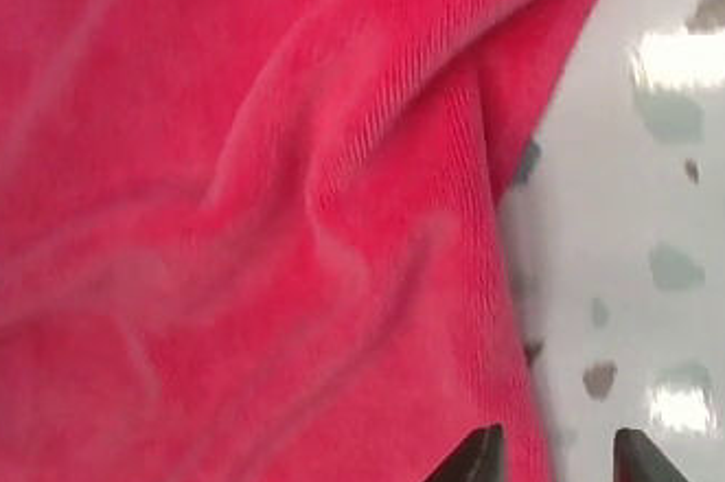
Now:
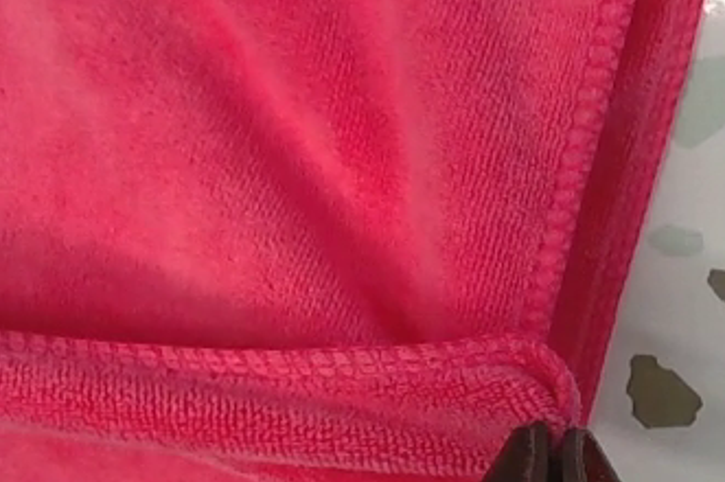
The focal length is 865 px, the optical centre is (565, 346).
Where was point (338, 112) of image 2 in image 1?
out of view
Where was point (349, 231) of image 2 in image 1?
out of view
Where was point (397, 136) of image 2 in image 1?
out of view
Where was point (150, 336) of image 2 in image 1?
out of view
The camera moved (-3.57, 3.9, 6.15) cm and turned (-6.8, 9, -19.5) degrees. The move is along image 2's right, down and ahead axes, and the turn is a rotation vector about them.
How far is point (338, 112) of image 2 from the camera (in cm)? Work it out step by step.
In image 1: out of view, so can't triangulate
Depth ≈ 18.3 cm
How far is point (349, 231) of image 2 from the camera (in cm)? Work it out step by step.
In image 1: out of view, so can't triangulate
Depth ≈ 19.0 cm
